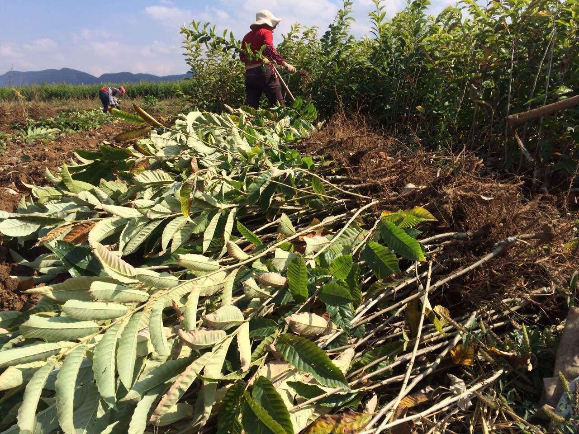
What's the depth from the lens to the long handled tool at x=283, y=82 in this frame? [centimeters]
411.0 cm
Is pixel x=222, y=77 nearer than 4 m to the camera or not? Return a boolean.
false
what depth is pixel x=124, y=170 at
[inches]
110.5 in
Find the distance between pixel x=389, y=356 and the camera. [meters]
2.005 m
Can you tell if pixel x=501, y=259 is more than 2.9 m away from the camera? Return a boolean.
false
